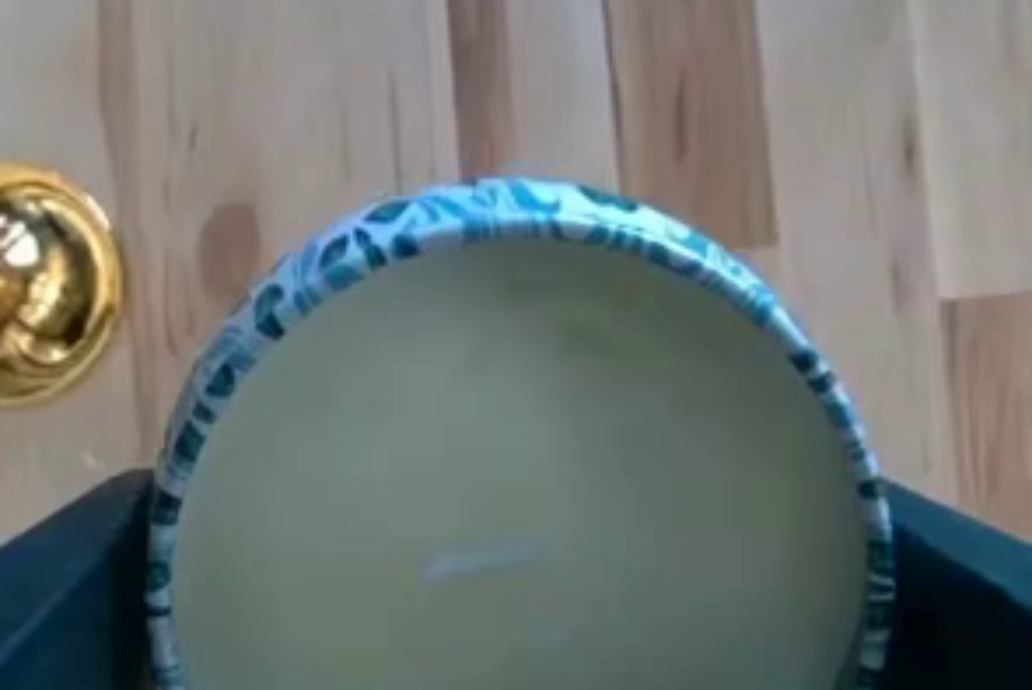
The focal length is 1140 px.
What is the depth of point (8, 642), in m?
0.070
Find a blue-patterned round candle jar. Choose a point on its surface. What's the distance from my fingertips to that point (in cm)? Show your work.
Where the fingertips would meet: at (520, 517), depth ≈ 10.9 cm
Blue-patterned round candle jar: at (522, 534), depth ≈ 9.4 cm
Forward = object depth - fingertip depth = 9.4 - 10.9 = -1.5 cm
Right of the fingertips ≈ -0.1 cm
Down from the fingertips ≈ -0.1 cm
Straight-line distance = √(forward² + right² + down²) = √((-1.5)² + (-0.1)² + (-0.1)²) = 1.5 cm
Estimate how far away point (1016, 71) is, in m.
0.326
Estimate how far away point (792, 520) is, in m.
0.090
